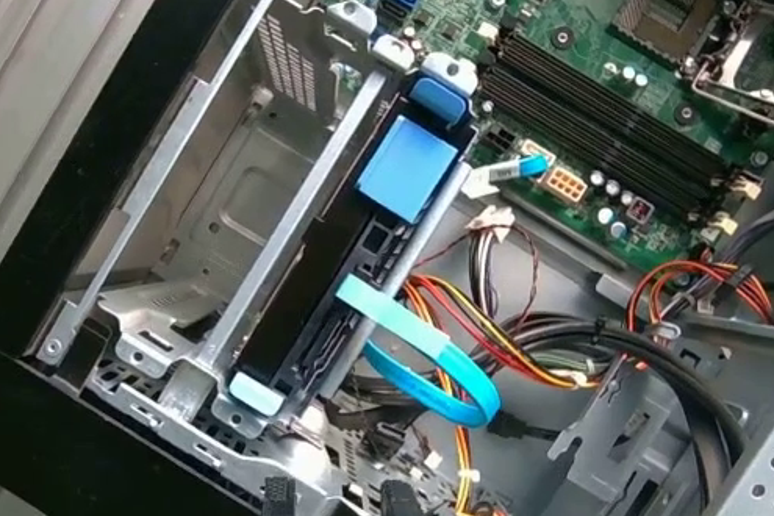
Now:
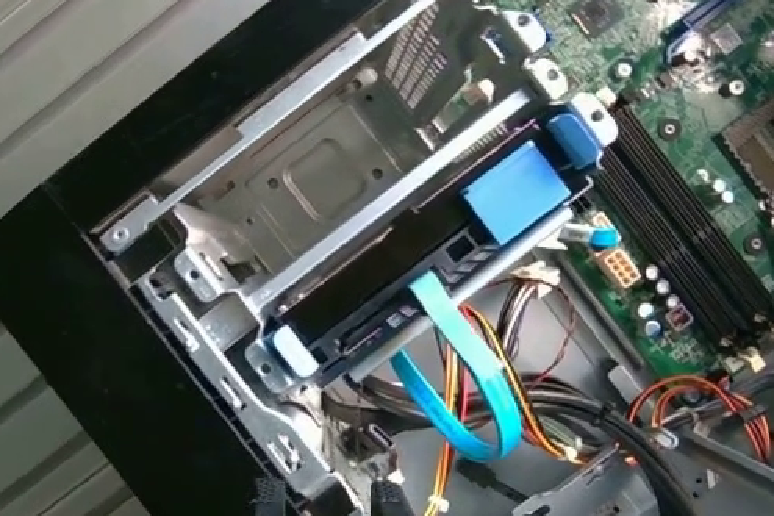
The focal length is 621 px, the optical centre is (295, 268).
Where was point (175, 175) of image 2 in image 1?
[85, 272]
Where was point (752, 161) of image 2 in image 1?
[652, 38]
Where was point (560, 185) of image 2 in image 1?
[444, 145]
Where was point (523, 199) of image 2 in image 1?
[413, 172]
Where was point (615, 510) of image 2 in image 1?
[645, 417]
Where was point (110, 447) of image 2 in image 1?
out of view
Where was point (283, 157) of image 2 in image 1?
[215, 199]
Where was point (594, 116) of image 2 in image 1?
[450, 71]
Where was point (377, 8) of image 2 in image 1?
[207, 50]
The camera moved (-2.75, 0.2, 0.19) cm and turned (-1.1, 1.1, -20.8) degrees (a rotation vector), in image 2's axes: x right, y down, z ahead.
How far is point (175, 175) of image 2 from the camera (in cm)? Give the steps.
In image 1: (85, 272)
Lens distortion: small
With the camera's turn undone = (85, 272) rotated by (1.1, -1.1, 20.8) degrees = (86, 183)
Shift in x = 86 - 175 = -89 px
Pixels from centre = 86 - 295 = -209 px
Depth = (focal length * move right - pixels from centre * move ahead) / shift = (621 * (-2.75) - (-209) * 0.19) / (-89) = (-1707.75 - (-39.71)) / (-89) = -1668.04 / (-89) = 18.7 cm
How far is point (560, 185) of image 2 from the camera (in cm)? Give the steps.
In image 1: (444, 145)
Lens distortion: small
With the camera's turn undone = (444, 145) rotated by (1.1, -1.1, 20.8) degrees = (468, 192)
Shift in x = 468 - 560 = -92 px
Pixels from centre = 468 - 295 = 173 px
Depth = (focal length * move right - pixels from centre * move ahead) / shift = (621 * (-2.75) - 173 * 0.19) / (-92) = (-1707.75 - 32.87) / (-92) = -1740.62 / (-92) = 18.9 cm
